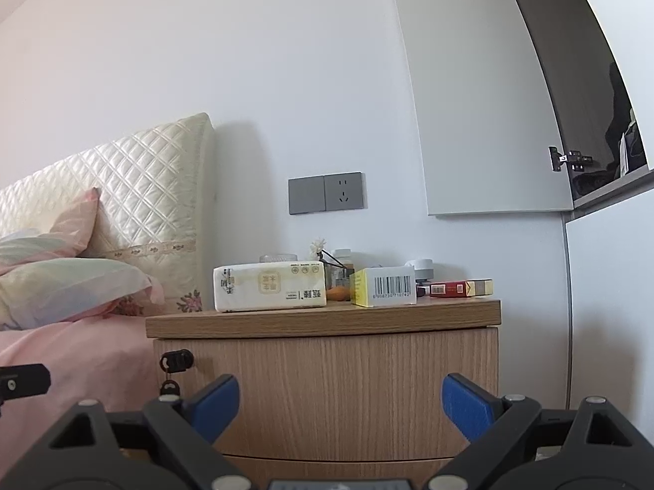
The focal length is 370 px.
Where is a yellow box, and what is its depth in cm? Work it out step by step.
Location: (385, 286)
Opposite edges: (382, 267), (384, 307)
Size in the image = √((384 - 382)² + (307 - 267)²) = 40 px
Real size ≈ 3.8 cm
Depth = focal length × real size / size in the image = 370 × 3.8 / 40 = 35.1 cm
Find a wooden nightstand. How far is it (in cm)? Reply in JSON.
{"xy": [325, 318], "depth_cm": 35.8}
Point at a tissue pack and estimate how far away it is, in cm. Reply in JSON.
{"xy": [270, 286], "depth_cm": 42.2}
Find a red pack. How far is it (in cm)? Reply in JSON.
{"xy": [455, 289], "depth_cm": 47.9}
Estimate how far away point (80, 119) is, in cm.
90.8
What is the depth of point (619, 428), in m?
0.07
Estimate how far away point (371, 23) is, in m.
0.78
